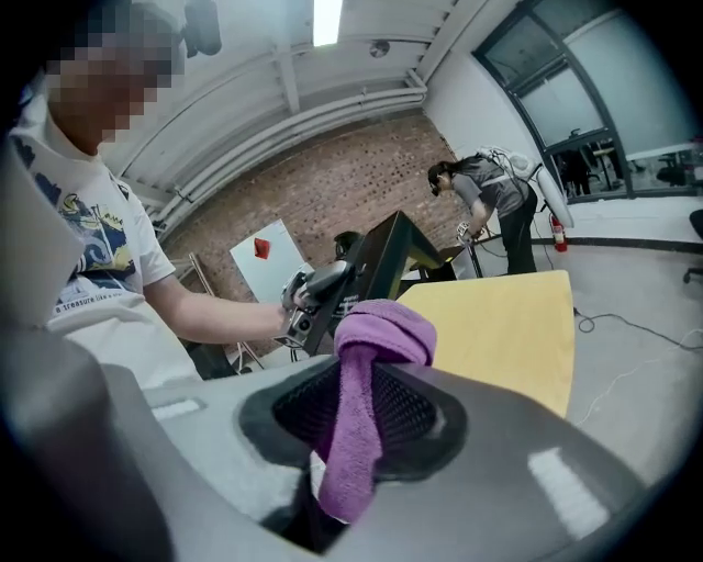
dist the cloth at (378, 328) to the surface at (334, 193) (centimeters) = 204
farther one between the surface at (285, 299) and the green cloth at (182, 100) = not visible
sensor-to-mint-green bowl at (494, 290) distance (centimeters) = no mint-green bowl in this image
